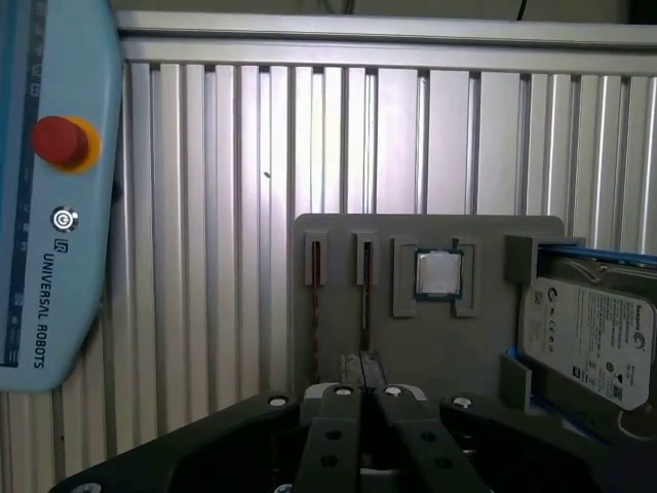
the ram located at 366,309 depth (from camera) (centimeters) ... 30.0
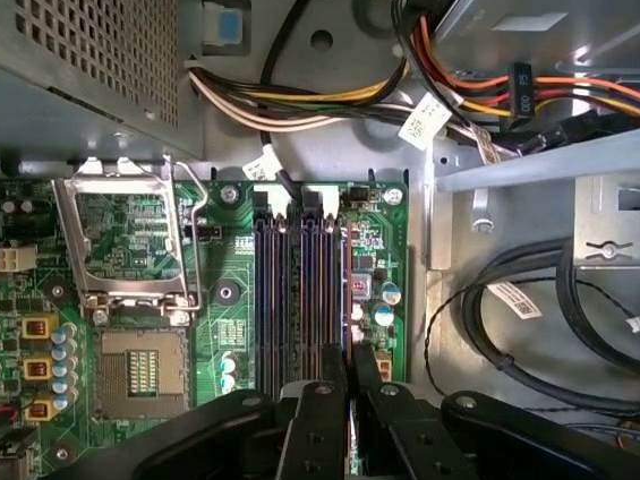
the spot at 233,344 depth (from camera) (centimeters) ... 20.0
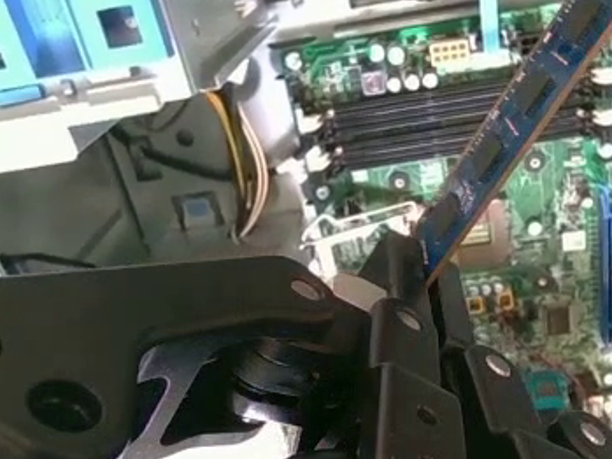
the spot at 192,37 depth (from camera) (centimeters) ... 23.9
